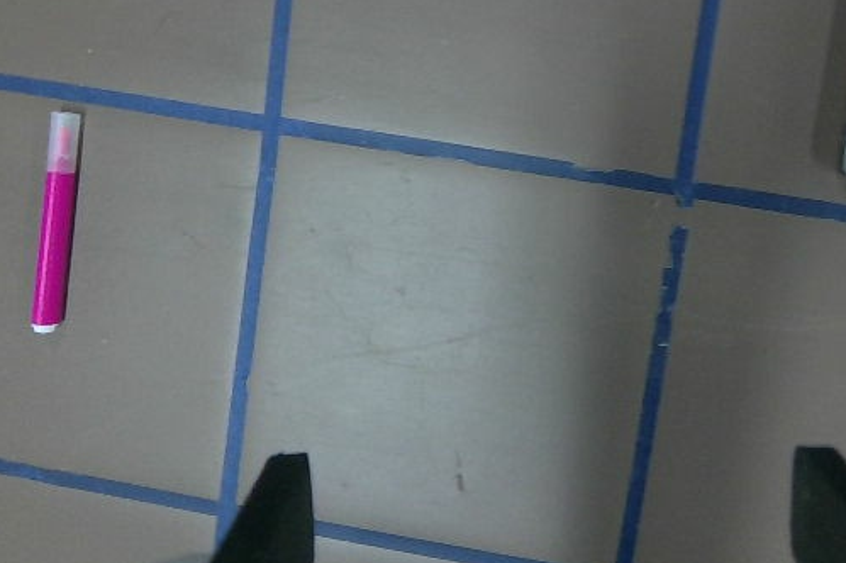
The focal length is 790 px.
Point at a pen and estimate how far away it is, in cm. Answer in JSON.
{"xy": [61, 180], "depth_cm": 46.1}
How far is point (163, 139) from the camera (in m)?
0.46
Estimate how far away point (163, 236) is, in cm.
46.9
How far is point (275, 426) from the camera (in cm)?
47.6
